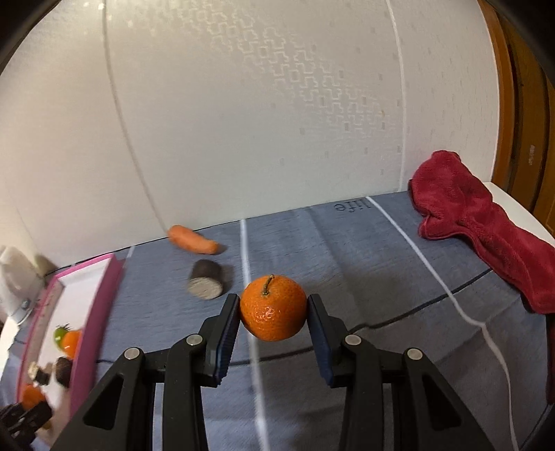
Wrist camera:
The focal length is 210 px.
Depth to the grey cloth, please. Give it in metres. approximately 0.20 m
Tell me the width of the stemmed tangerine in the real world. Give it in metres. approximately 0.04 m
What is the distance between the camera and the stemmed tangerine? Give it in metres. approximately 0.10 m
